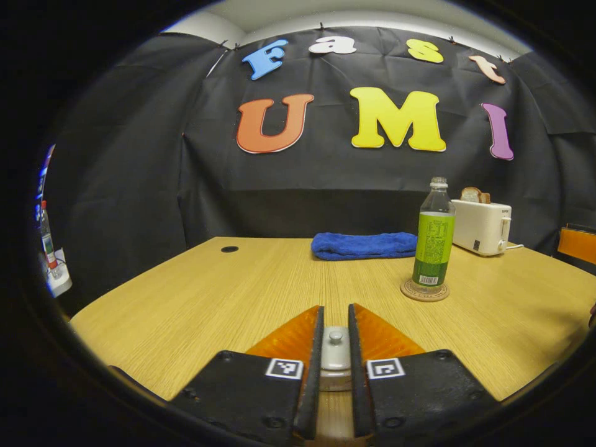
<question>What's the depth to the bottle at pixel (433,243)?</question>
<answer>23.2 cm.</answer>
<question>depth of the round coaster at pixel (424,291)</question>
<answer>24.8 cm.</answer>
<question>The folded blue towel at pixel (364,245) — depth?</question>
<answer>48.5 cm.</answer>
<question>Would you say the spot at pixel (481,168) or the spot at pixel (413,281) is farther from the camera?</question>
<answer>The spot at pixel (481,168).</answer>
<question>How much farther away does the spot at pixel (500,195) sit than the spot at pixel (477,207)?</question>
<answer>10.3 cm.</answer>
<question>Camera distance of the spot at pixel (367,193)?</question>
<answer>58.4 cm.</answer>
